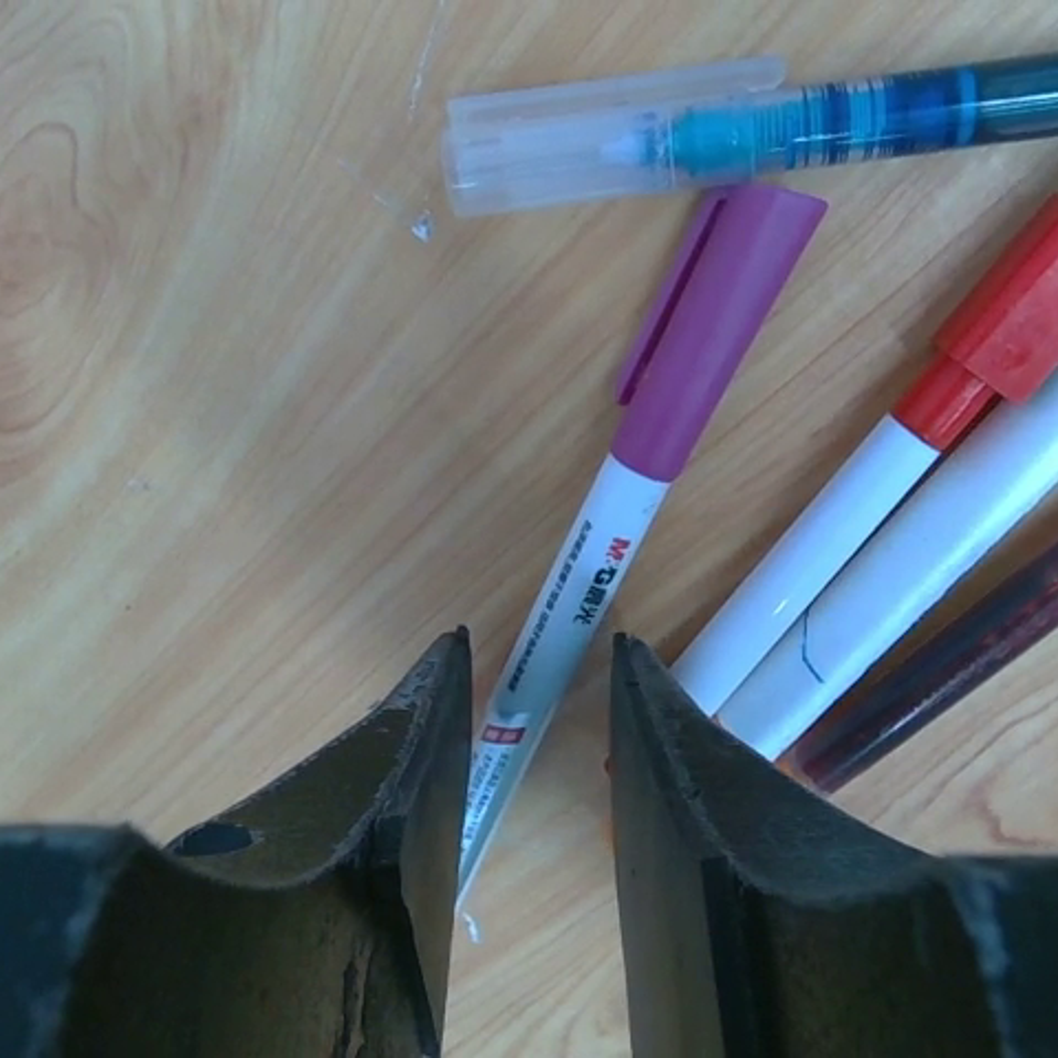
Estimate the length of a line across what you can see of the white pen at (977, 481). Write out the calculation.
Actual size ~ 1.2 cm
Edge pixels: (952, 456), (1017, 522)
Apparent size = sqrt((1017 - 952)**2 + (522 - 456)**2) = 93 px
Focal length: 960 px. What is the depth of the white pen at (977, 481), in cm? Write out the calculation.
Depth = focal length * actual size / apparent size = 960 * 1.2 / 93 = 12.4 cm
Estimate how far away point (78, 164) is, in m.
0.14
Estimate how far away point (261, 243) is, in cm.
13.9
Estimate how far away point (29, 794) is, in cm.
18.4
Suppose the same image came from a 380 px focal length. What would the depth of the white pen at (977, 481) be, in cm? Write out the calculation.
Depth = focal length * actual size / apparent size = 380 * 1.2 / 93 = 4.9 cm
